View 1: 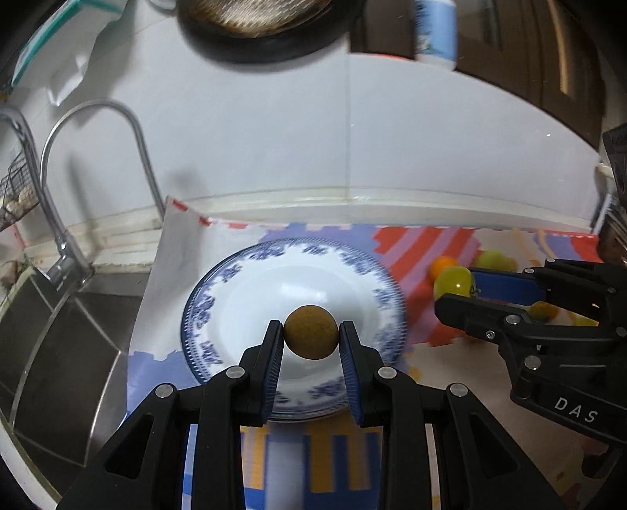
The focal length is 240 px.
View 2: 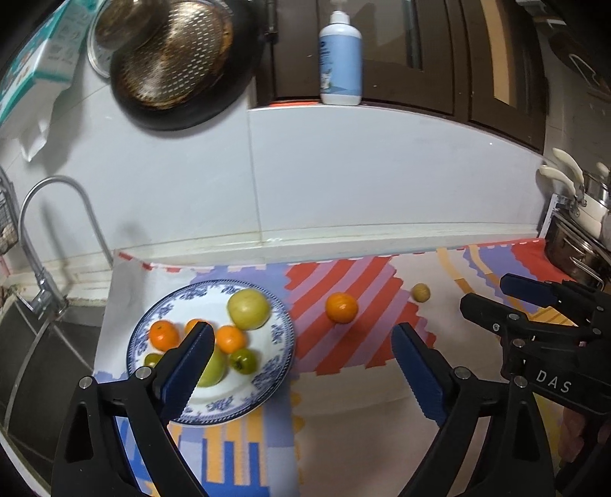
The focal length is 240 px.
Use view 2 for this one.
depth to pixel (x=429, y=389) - 6.7 cm
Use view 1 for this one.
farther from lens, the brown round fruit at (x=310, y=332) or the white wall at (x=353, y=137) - the white wall
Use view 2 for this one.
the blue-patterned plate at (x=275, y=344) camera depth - 25.0 cm
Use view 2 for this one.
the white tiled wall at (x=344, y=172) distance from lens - 31.8 cm
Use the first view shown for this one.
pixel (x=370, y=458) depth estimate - 12.7 cm
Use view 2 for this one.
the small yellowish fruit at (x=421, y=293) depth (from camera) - 29.4 cm
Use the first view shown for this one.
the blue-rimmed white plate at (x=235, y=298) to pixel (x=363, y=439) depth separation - 10.5 cm
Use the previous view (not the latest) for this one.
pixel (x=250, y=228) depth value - 32.0 cm
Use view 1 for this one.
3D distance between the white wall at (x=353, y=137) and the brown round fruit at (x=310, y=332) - 25.6 cm
